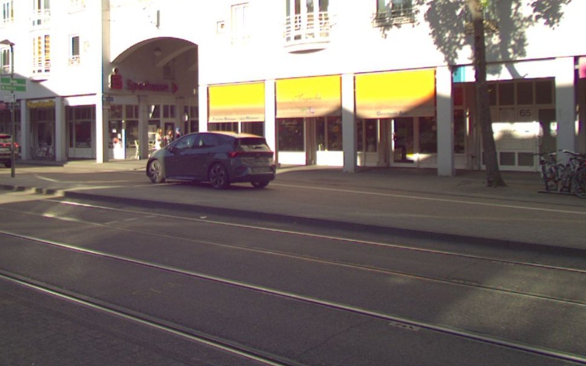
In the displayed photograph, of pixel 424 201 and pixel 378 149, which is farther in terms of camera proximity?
pixel 378 149

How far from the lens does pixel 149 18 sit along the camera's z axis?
89.8 ft

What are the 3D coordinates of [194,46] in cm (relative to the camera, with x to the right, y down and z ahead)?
(-498, -678, 3008)

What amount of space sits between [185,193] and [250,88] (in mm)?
9861

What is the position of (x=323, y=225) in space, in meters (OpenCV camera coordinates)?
(0.45, 0.64, 10.01)

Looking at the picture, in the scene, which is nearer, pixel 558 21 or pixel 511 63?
pixel 558 21

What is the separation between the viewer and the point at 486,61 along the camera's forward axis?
16181 millimetres

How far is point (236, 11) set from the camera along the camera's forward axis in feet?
79.3

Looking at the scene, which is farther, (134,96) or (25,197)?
(134,96)

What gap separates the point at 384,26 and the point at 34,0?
794 inches

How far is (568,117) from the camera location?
18406 mm

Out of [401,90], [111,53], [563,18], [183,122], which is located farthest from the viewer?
[183,122]

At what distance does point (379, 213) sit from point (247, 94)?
13948 mm

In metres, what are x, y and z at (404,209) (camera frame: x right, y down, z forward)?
(2.11, 0.47, 12.41)

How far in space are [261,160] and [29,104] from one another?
22.2 m

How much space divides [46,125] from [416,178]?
82.1ft

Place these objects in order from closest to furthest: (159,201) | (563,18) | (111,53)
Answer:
(159,201)
(563,18)
(111,53)

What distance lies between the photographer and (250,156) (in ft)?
49.8

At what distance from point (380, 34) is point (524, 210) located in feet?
31.9

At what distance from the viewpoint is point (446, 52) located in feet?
65.4

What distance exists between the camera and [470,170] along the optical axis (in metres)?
22.7

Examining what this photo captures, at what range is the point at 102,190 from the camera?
1519 cm

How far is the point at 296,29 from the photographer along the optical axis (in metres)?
22.1
